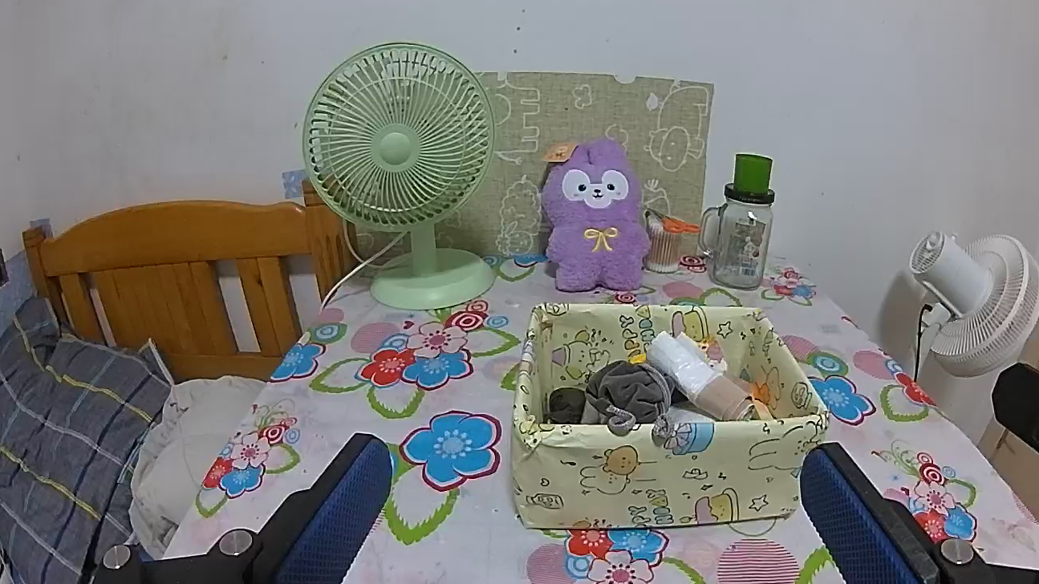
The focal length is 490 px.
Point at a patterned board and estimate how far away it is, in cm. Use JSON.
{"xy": [612, 130], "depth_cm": 71.0}
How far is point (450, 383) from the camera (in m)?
0.458
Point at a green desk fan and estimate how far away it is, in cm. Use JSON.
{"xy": [403, 187], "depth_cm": 49.1}
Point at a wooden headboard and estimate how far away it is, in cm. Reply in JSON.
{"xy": [171, 282], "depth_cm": 66.6}
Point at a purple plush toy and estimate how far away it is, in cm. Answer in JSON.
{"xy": [594, 219], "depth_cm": 64.1}
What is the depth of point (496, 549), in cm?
29.1
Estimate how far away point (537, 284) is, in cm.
67.4
